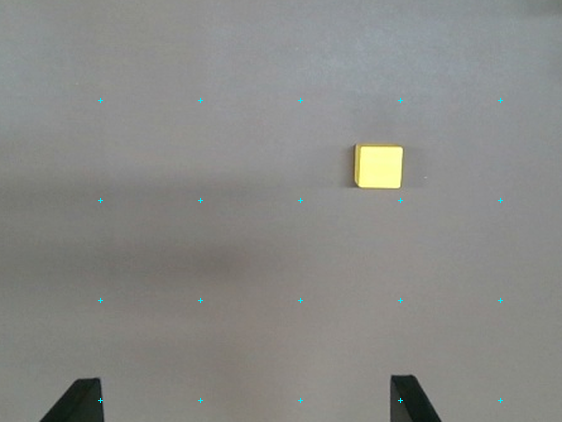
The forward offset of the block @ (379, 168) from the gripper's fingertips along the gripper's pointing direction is 42.5 cm.
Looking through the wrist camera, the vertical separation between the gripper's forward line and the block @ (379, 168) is 5.7 cm up.
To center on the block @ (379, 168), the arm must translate right.
